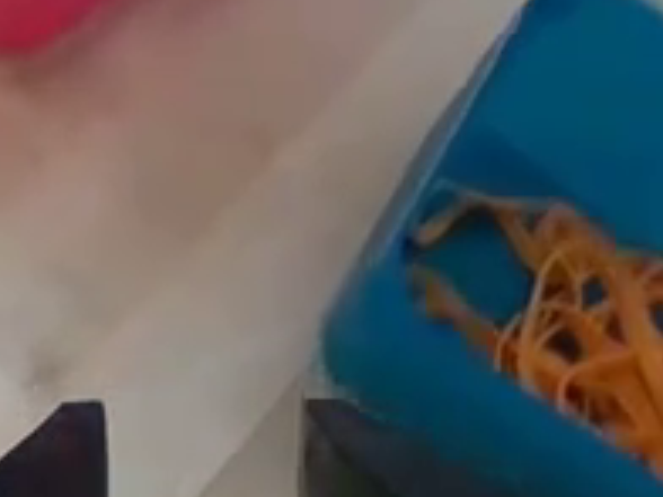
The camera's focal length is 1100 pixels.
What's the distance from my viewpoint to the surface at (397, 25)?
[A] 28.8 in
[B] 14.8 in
[B] 14.8 in
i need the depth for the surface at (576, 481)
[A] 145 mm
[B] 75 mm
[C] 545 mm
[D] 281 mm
[D] 281 mm
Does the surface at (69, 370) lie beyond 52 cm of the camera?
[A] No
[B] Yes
[A] No
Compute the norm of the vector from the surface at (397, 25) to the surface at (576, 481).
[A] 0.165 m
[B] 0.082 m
[A] 0.165 m
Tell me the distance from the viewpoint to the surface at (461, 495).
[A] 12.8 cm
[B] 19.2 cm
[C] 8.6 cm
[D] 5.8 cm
[C] 8.6 cm
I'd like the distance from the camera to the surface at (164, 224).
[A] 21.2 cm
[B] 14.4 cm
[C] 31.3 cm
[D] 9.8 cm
[C] 31.3 cm
